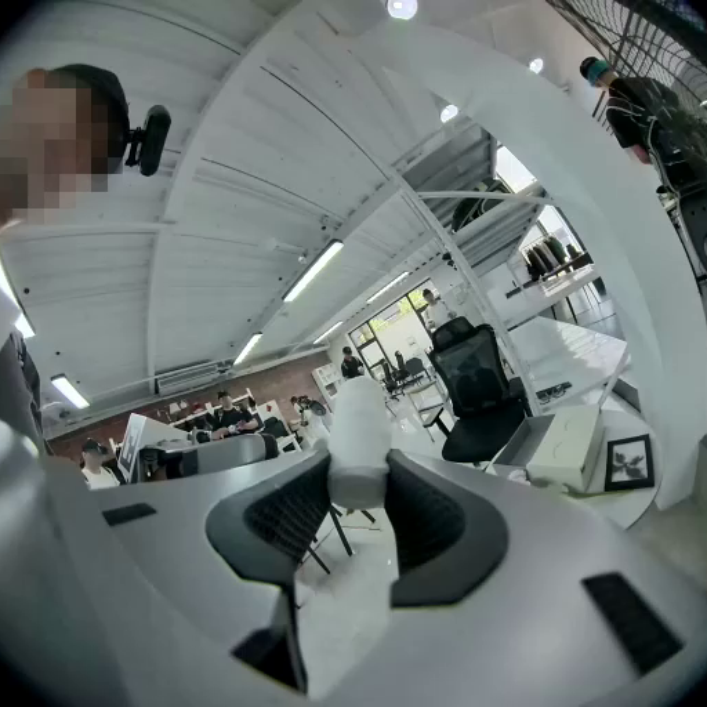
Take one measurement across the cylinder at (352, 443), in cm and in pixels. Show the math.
Real size ≈ 3.3 cm
Opposite edges: (327, 443), (391, 443)
Size in the image = 391 - 327 = 64 px
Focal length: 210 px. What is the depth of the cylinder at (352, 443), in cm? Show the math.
Depth = focal length × real size / size in the image = 210 × 3.3 / 64 = 10.8 cm
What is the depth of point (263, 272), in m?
2.758
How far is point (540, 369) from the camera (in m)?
1.045
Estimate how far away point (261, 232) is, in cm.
209.6
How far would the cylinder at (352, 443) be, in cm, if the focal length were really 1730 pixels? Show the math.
Depth = focal length × real size / size in the image = 1730 × 3.3 / 64 = 89.2 cm
